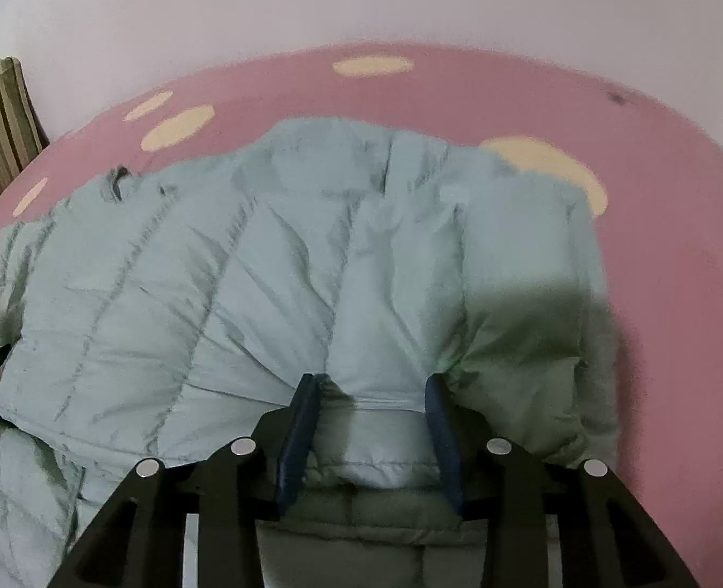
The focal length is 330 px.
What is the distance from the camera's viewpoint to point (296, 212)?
0.167m

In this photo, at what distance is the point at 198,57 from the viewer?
519mm

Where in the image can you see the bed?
(696, 278)

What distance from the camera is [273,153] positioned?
205mm

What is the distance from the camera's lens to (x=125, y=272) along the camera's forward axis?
15.9 cm

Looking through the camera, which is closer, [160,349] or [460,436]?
[460,436]

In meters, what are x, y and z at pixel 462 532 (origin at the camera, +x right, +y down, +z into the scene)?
(0.033, 0.079, 0.088)

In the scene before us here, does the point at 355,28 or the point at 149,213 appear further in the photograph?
the point at 355,28

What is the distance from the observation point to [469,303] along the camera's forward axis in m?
0.124

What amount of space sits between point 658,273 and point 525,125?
0.600ft

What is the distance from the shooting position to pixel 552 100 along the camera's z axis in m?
0.309

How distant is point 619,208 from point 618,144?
0.136 meters

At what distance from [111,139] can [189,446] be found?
0.564 metres

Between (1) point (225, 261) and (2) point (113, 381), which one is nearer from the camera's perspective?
(2) point (113, 381)

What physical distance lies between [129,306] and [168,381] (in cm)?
5.5

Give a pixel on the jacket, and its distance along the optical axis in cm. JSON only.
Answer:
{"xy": [246, 278], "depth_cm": 14.3}

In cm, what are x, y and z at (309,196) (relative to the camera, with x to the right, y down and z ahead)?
(-2.8, -5.2, 17.3)

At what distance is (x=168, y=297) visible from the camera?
142 millimetres

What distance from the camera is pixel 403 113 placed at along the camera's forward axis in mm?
273
